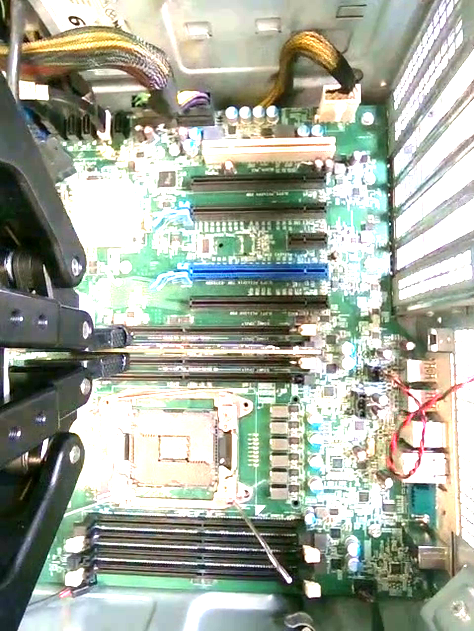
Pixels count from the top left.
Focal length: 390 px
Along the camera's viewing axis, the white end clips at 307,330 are 237 millimeters out.
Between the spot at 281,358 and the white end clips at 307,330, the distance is 27 millimeters.
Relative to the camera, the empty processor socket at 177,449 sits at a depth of 254 millimeters.
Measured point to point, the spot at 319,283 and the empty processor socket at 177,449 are 143 millimeters apart.
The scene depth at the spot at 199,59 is 232 millimeters.
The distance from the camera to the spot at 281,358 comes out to 252 millimeters.
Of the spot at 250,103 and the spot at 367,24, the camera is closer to the spot at 367,24.
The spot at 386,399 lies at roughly 238 millimeters from the camera.
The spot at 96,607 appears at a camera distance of 234 millimeters.
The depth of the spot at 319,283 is 257 millimeters.
